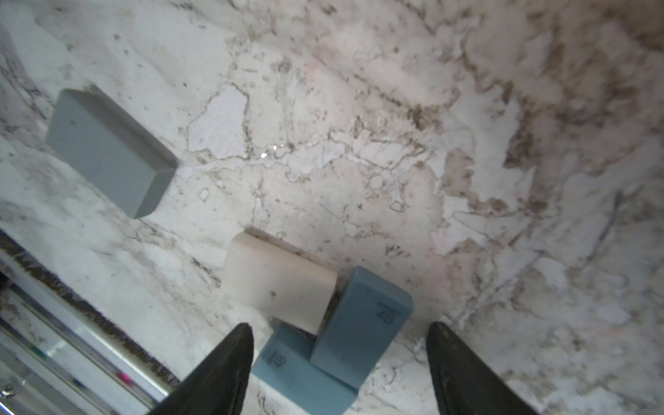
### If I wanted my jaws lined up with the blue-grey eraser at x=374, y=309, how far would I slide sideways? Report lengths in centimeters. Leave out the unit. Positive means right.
+1.5

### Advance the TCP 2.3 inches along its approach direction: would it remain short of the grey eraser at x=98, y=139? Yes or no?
no

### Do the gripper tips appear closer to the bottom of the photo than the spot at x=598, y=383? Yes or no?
no

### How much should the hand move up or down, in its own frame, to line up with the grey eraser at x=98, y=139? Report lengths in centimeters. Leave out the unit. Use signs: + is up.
+7.0

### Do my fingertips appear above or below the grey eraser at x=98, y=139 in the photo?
below

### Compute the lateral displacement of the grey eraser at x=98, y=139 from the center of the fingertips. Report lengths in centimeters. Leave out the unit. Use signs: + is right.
-9.1

